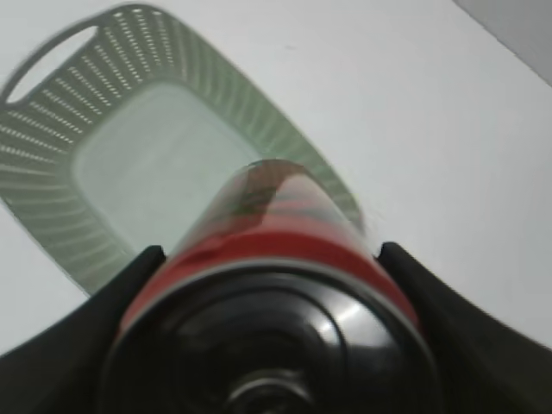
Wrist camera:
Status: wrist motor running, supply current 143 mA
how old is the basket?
Can't tell the basket's age from a photo.
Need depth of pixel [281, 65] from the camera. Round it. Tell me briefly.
About 35 centimetres from the camera.
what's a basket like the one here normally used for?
It's normally used for holding, storing or carrying small items.
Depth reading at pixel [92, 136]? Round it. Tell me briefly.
It's 33 centimetres away.
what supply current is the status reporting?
The status reports a supply current of 143 mA.
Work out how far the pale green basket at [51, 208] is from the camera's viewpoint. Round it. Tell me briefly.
It's roughly 30 centimetres from the lens.
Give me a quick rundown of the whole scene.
A pale green slotted basket sits on a white surface, and it looks empty where visible. In front of it, close to the camera, is a shiny red rounded object with a silvery rim and a dark end. Dark gripper parts show on both sides of the red object.
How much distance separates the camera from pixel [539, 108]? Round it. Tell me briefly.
I'd estimate 36 centimetres.
